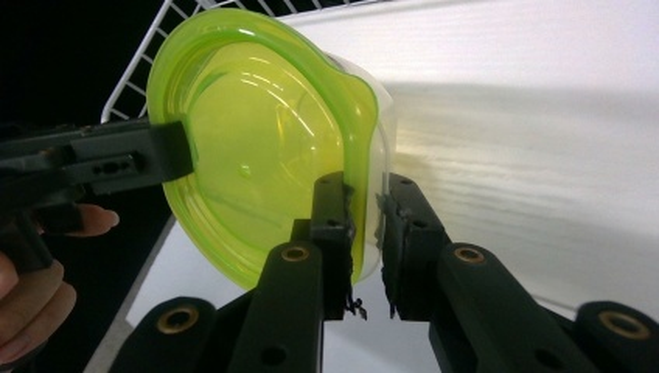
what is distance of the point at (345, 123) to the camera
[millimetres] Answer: The depth is 103 millimetres.
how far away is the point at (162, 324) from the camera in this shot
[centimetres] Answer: About 5.3 centimetres from the camera.
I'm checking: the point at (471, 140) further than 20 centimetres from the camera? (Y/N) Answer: Y
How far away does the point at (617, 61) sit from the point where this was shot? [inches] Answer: It's 12.0 inches away.
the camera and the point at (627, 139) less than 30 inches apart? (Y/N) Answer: Y
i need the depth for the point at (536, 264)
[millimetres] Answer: Maybe 277 millimetres.
